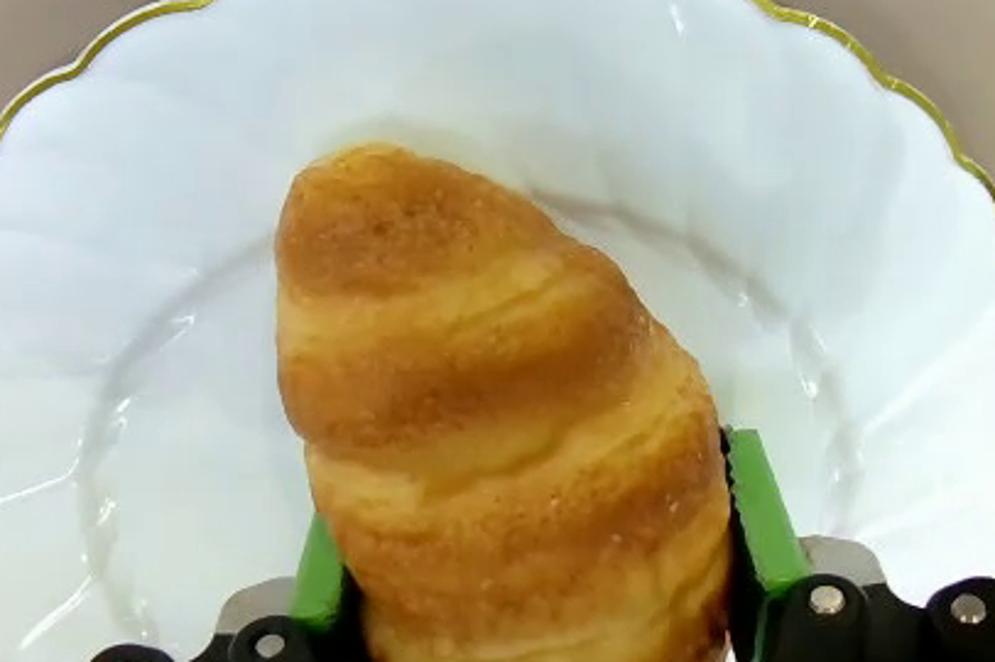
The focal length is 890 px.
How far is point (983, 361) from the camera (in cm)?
14.0
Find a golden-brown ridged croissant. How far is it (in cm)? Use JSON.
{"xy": [508, 427], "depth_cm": 10.5}
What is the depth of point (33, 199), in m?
0.12
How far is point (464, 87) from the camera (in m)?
0.12
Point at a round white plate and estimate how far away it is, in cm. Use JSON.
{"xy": [89, 447], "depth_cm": 14.4}
